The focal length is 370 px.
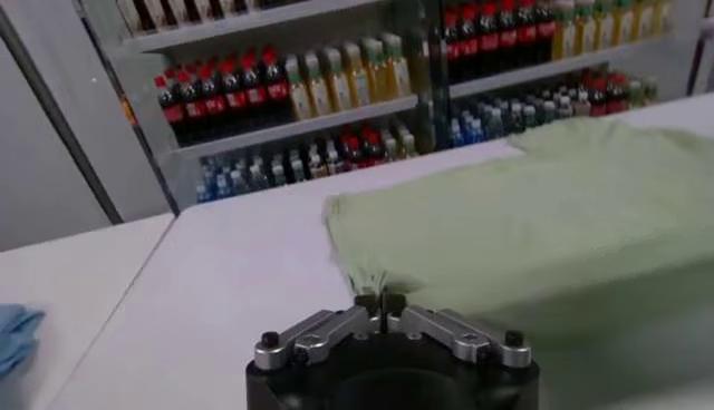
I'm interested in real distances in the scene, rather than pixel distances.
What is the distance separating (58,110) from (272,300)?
189.4 centimetres

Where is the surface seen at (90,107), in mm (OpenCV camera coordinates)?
(-1241, -482, 1699)

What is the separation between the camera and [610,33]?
4.281ft

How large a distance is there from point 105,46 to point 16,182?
127.4 centimetres

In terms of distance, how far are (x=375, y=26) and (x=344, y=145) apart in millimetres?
500

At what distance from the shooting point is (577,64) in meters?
1.317

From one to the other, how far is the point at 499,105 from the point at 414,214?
44.33 inches

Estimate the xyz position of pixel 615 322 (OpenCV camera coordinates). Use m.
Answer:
(0.217, 0.094, 0.307)

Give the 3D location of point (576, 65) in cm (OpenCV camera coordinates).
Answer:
(79.5, -52.9, 132.3)

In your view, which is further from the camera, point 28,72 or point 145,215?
point 145,215

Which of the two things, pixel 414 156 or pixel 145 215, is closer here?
pixel 414 156

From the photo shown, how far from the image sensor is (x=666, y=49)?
4.535 feet

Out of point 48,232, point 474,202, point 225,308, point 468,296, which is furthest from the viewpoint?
point 48,232

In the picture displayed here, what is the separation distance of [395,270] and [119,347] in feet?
0.988

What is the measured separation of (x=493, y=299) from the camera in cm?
34.2

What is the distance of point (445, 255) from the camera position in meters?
0.413

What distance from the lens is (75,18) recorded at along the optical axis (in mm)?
1534

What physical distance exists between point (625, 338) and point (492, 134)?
47.96 inches

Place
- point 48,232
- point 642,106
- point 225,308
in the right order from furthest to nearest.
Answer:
point 48,232
point 642,106
point 225,308

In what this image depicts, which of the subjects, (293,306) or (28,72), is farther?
(28,72)

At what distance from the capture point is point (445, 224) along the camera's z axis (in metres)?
0.464

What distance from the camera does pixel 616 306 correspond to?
1.039 feet

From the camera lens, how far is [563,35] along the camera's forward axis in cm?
128.2
